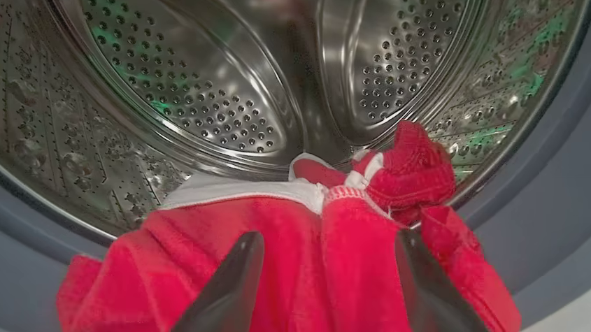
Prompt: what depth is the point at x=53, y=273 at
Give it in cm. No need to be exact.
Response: 19 centimetres.

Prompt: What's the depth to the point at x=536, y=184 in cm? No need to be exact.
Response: 14 centimetres.

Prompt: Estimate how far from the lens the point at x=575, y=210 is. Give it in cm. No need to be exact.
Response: 11 centimetres.

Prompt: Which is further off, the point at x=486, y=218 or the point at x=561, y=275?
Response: The point at x=486, y=218.

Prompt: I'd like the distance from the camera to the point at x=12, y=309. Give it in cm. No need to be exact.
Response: 16 centimetres.

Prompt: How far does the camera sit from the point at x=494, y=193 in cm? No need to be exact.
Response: 16 centimetres.

